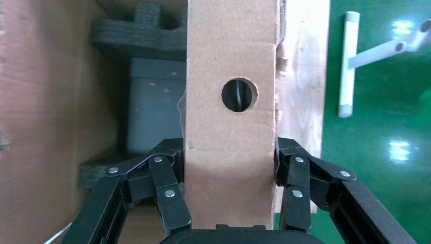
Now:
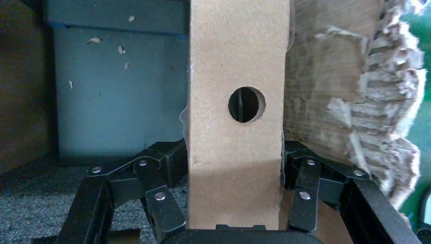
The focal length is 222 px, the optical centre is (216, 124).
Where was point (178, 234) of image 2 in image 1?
on the gripper
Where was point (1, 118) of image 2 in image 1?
[104, 128]
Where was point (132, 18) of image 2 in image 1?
[175, 73]
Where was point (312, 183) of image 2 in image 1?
on the gripper
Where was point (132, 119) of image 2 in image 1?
[170, 132]
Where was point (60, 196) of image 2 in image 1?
hidden
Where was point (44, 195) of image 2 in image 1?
hidden
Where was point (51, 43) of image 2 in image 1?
[129, 87]
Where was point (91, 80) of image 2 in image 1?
[149, 107]
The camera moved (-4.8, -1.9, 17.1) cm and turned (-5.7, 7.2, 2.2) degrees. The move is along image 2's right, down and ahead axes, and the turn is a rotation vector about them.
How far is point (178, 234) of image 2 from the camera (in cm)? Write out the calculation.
In image 1: it moves with the camera, so can't triangulate
Estimated depth ~ 6.9 cm
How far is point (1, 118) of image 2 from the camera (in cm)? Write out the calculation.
In image 1: (104, 128)
Lens distortion: small
Without the rotation = (104, 128) rotated by (5.7, -7.2, -2.2) degrees = (66, 111)
Shift in x = 66 - 1 = 65 px
Pixels from centre = 66 - 216 = -150 px
Depth = (focal length * move right - pixels from centre * move ahead) / shift = (222 * (-4.8) - (-150) * 17.1) / 65 = (-1065.6 - (-2565)) / 65 = 1499.4 / 65 = 23.1 cm
